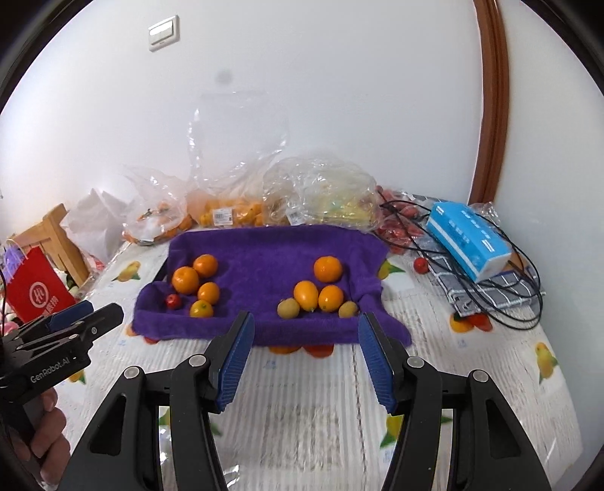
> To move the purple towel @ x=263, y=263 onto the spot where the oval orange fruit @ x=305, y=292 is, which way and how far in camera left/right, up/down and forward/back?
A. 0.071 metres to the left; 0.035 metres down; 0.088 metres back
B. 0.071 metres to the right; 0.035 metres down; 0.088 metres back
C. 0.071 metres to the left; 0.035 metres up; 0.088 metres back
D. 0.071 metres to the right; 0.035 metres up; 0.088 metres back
B
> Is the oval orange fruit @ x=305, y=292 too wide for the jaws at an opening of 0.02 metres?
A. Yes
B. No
A
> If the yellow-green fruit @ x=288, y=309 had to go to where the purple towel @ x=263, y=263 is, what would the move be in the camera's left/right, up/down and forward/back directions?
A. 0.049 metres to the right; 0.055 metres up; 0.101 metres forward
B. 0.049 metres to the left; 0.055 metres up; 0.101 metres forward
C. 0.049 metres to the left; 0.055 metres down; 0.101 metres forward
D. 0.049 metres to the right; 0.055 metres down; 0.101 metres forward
B
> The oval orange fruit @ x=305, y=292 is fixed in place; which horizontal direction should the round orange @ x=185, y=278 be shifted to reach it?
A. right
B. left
A
